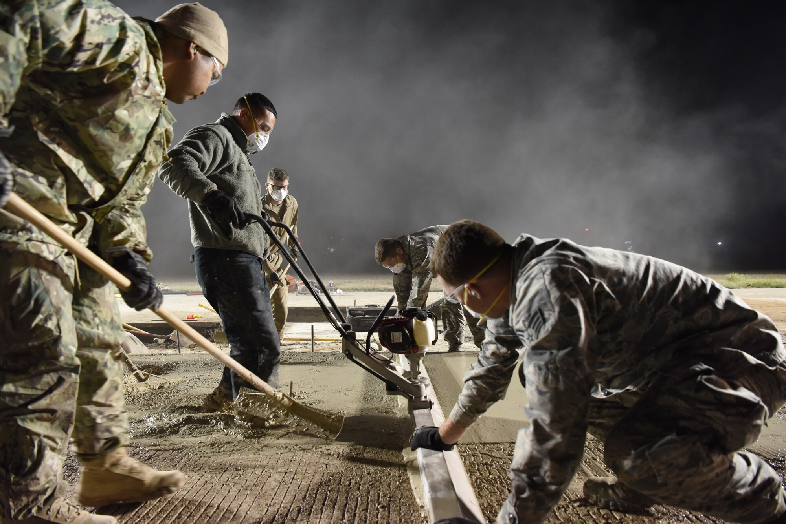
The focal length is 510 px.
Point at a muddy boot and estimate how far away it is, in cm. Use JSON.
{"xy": [124, 480], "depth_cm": 146.3}
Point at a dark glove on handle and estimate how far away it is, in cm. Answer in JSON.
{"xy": [137, 278], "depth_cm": 149.3}
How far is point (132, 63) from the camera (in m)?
1.291
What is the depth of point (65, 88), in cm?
123.4
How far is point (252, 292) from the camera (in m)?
2.200
